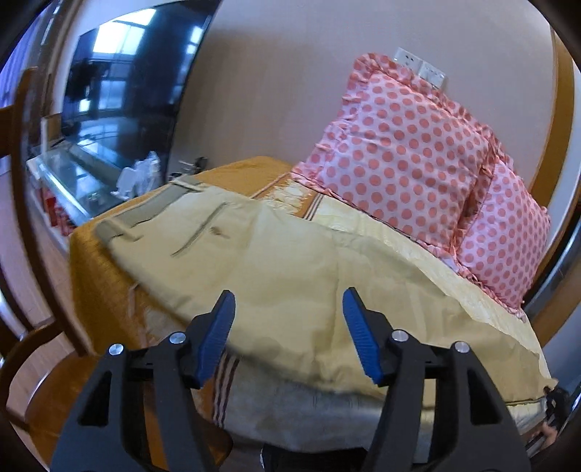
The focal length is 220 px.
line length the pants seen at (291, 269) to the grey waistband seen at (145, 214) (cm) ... 18.3
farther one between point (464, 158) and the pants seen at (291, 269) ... point (464, 158)
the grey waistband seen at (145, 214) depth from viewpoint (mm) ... 223
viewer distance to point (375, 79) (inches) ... 19.3
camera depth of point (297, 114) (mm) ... 640
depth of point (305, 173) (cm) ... 61.5
